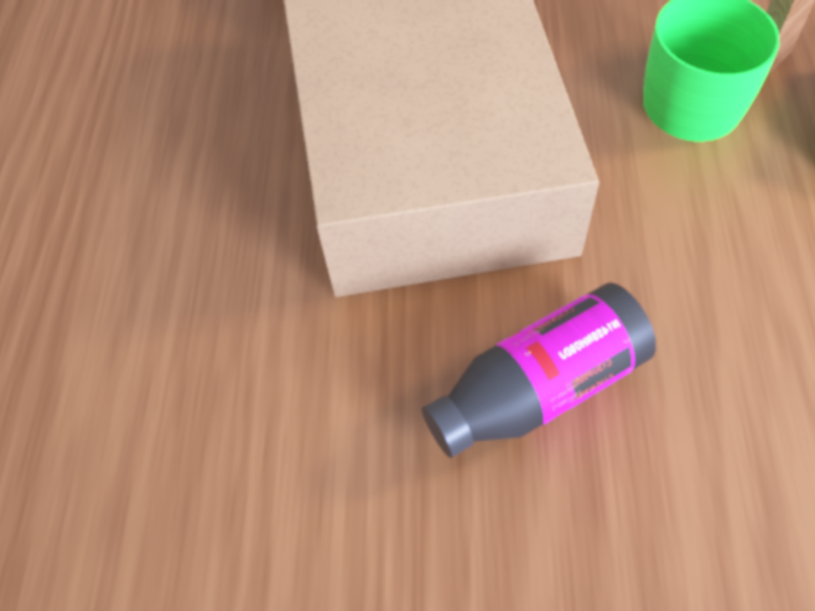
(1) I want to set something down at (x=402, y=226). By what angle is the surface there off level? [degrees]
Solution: About 90 deg.
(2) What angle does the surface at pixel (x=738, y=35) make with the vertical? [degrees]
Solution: About 2 deg.
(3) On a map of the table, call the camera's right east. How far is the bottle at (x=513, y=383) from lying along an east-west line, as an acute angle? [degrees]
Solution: About 30 deg.
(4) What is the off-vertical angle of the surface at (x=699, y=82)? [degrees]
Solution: About 0 deg.
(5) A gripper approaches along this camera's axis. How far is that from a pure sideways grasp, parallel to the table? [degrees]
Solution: About 59 deg.
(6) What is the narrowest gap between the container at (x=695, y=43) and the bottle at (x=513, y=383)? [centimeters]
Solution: About 15.0cm.
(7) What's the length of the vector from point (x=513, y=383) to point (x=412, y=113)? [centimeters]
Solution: About 16.9cm.
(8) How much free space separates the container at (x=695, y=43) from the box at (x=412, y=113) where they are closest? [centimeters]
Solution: About 7.2cm.
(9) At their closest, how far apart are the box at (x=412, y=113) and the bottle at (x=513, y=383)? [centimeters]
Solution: About 4.0cm.
